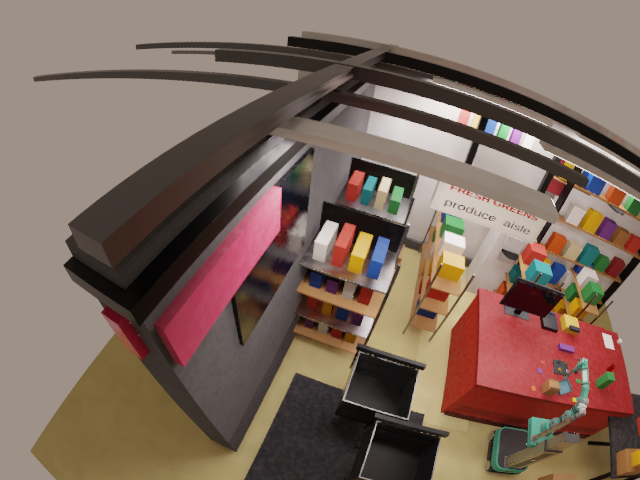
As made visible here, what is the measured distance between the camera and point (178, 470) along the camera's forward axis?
2.380m

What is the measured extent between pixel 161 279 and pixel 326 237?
198.9cm

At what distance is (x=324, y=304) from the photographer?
10.548 feet

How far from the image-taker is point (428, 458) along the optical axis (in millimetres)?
2164

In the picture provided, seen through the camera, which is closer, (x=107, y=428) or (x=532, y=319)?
(x=107, y=428)

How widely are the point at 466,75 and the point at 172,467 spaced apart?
17.391 ft

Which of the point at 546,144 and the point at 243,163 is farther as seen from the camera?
the point at 546,144

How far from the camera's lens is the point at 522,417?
2741mm

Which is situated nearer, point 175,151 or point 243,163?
point 175,151

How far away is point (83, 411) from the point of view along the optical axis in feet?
8.380

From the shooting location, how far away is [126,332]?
3.148ft

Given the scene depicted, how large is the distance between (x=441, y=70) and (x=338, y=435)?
13.738 feet

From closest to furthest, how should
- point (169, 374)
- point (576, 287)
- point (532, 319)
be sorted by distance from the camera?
point (169, 374) → point (532, 319) → point (576, 287)

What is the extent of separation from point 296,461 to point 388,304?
247.2 centimetres

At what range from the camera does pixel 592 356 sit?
2.739 meters

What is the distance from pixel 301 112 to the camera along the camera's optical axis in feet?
5.675

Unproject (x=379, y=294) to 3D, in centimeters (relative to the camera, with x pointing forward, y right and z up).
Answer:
(311.7, 60.2, -55.2)

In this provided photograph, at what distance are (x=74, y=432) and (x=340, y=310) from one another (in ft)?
11.356

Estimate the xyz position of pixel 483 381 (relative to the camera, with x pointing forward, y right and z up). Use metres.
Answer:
(2.559, 1.586, -1.373)

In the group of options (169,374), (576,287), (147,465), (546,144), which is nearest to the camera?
(169,374)

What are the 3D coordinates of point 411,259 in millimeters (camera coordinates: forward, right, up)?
(5071, 1519, -324)

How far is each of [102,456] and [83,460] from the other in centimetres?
26.9

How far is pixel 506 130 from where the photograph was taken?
3.233m
